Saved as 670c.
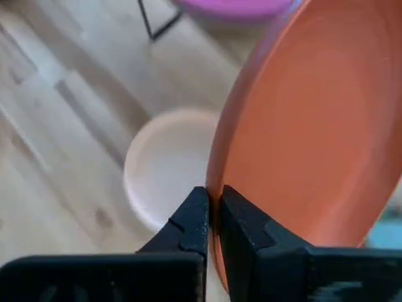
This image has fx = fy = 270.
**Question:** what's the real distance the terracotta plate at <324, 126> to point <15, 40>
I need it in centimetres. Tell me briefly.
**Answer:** Around 51.6 centimetres.

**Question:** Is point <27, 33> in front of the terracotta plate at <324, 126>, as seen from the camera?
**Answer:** No.

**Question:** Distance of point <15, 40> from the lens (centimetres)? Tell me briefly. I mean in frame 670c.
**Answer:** I'd estimate 44.9 centimetres.

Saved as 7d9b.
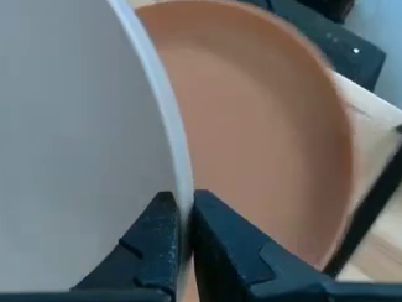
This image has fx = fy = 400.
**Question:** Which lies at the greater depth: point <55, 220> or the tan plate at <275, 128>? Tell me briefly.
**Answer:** That would be the tan plate at <275, 128>.

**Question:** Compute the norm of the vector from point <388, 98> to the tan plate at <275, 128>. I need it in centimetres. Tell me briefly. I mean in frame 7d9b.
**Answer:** Close to 112.1 centimetres.

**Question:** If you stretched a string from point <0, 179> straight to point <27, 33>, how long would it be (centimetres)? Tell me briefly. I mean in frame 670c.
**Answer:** Roughly 25.3 centimetres in a straight line.

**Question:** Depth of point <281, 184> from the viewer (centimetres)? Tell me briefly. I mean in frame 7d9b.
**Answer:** Maybe 23.0 centimetres.

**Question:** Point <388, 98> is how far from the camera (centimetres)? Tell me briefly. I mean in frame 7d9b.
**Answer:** Somewhere near 123.1 centimetres.

